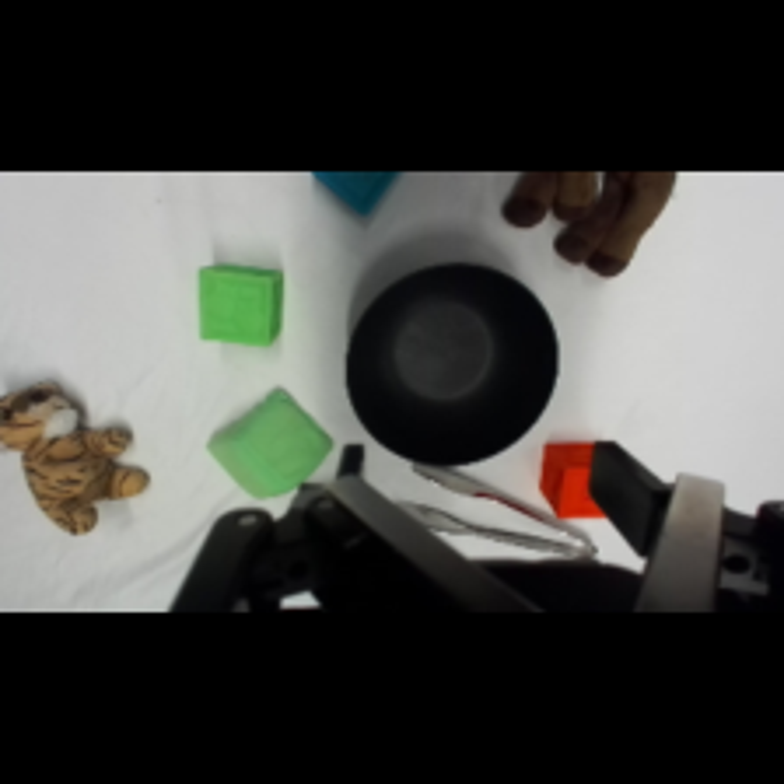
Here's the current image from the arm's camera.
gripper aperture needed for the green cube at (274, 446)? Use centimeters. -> 9.2 centimeters
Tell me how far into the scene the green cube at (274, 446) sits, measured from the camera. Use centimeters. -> 39.5 centimeters
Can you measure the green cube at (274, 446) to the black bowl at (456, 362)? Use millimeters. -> 190 millimeters
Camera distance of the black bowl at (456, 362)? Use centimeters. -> 40.7 centimeters
